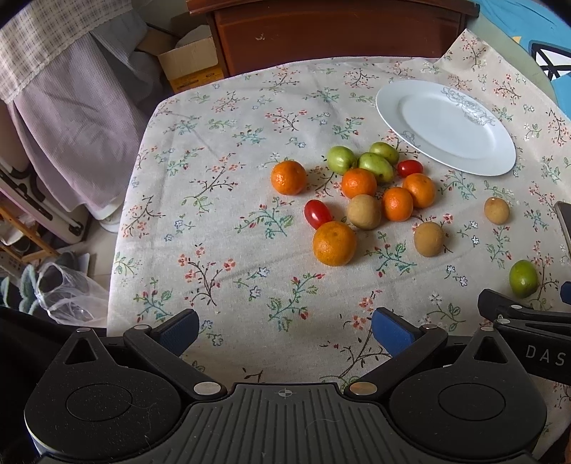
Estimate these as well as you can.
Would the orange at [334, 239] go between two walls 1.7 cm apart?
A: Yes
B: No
B: No
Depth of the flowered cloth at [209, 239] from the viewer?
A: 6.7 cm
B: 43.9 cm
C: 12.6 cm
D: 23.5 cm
D: 23.5 cm
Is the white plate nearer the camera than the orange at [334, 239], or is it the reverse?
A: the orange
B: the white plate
A: the orange
